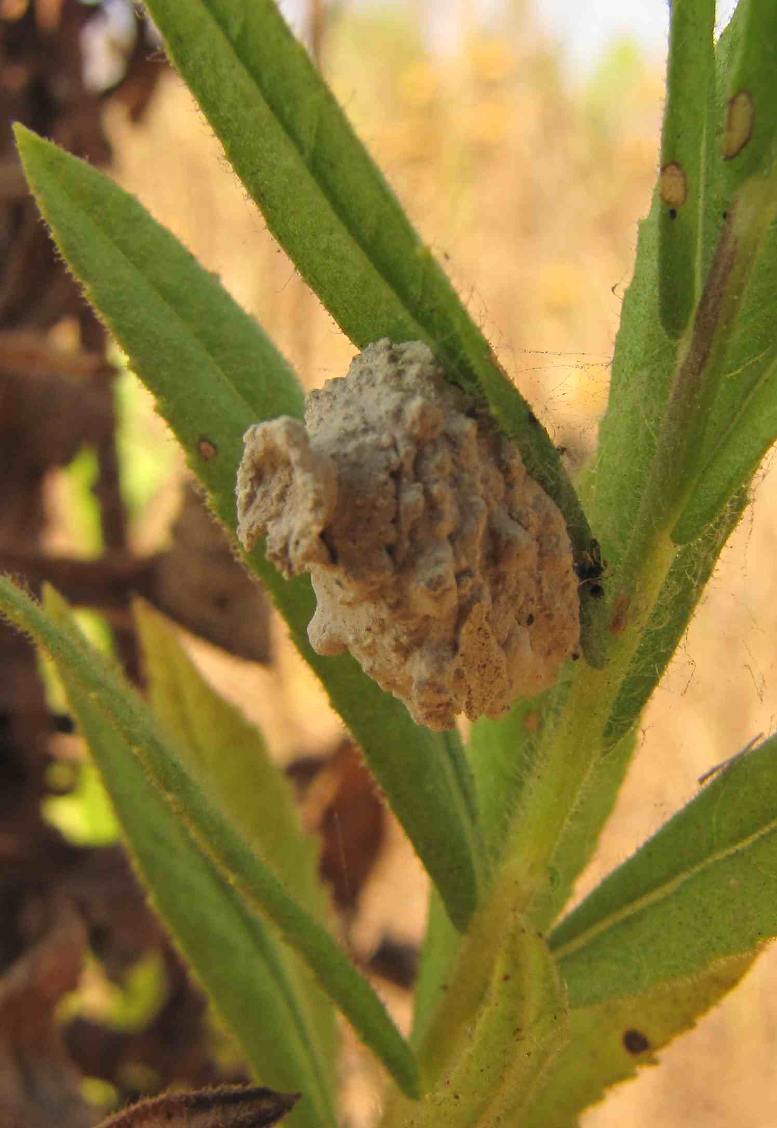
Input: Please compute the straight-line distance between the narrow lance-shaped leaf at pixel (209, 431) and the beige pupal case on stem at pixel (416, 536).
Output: Somewhere around 1.8 cm.
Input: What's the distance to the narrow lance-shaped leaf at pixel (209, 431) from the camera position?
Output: It's about 7.3 cm away.
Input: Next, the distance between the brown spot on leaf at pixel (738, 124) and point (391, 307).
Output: Approximately 1.4 cm.
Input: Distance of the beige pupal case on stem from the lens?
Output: Approximately 5.8 cm.
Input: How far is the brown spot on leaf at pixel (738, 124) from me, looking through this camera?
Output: I'd estimate 5.7 cm.
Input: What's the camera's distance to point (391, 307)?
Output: Roughly 6.1 cm from the viewpoint.
